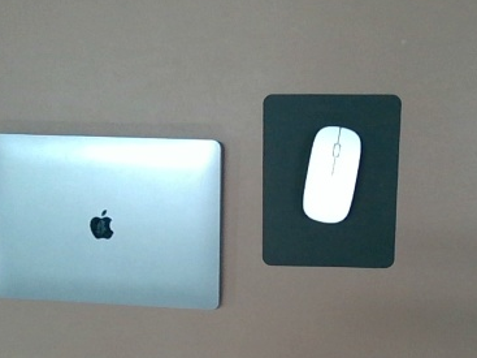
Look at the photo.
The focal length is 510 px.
**Estimate the white mouse's real width, not how big it looks in the image. In centimeters, please.**
5.7 centimetres.

**In the real world, how long is the white mouse in centimeters?**
11.1 centimetres.

